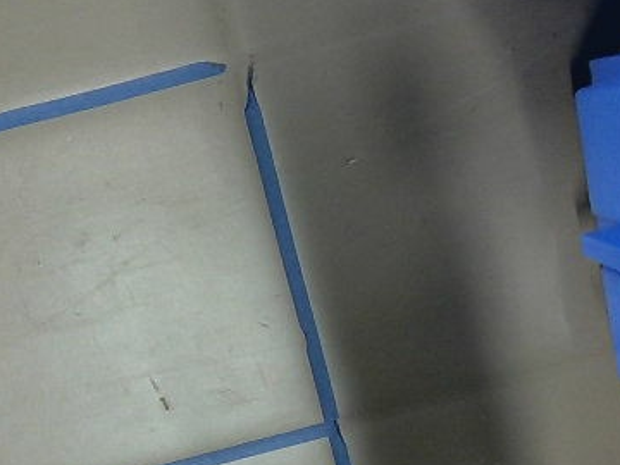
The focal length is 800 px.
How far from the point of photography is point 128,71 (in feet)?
1.587

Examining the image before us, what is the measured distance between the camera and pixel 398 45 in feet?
1.592

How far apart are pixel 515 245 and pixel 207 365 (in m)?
0.211

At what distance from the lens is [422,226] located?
1.643 feet

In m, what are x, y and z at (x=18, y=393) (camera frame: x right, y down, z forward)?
(-0.187, 0.103, 0.510)

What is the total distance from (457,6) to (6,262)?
1.043ft

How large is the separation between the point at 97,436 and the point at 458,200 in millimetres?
278

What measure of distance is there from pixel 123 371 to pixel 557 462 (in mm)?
293

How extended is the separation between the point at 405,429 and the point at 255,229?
165 millimetres

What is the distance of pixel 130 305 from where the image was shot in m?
0.503

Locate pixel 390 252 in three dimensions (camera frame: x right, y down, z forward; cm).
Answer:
(5.1, 1.3, 50.3)

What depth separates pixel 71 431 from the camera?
514 millimetres

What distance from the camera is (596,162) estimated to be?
457 mm

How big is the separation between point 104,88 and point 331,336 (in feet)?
0.680

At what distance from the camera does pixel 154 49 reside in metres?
0.482

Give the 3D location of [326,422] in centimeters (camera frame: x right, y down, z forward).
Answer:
(1.1, 12.5, 51.7)

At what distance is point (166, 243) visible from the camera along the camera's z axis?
0.498 meters

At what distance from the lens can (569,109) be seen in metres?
0.493
